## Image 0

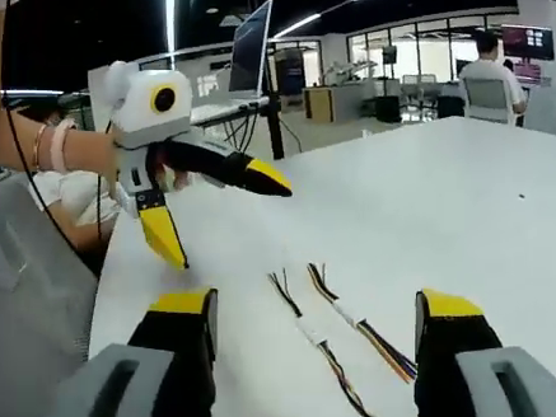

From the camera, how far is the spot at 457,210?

Roughly 31.6cm.

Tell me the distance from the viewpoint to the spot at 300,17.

I'd say 447.3cm.

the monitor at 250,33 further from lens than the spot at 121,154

yes

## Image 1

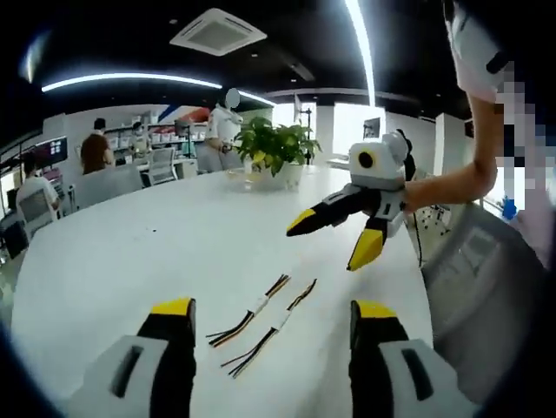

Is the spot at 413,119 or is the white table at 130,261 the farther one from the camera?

The spot at 413,119 lies farther out.

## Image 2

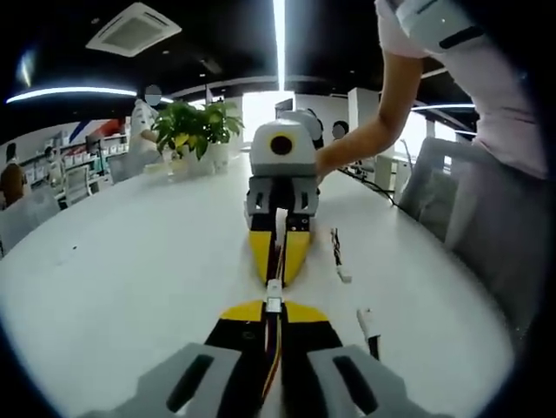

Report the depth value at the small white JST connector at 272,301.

Maybe 12.2cm.

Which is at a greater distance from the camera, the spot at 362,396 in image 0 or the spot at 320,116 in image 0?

The spot at 320,116 in image 0 is the more distant one.

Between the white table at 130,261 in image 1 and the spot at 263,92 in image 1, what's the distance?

Approximately 587.7cm.

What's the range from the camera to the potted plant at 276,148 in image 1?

71.7cm.

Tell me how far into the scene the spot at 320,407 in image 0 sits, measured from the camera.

Looks like 14.5cm.

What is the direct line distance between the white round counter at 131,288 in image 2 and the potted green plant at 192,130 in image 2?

Straight line: 58.0cm.

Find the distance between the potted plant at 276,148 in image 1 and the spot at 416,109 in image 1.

I get 539.6cm.

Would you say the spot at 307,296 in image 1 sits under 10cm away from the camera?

no

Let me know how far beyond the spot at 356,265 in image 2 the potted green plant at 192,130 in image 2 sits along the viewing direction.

The potted green plant at 192,130 in image 2 sits 38.0cm further back.

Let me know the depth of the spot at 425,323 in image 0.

The depth is 8.0cm.

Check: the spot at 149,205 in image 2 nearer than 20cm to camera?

no

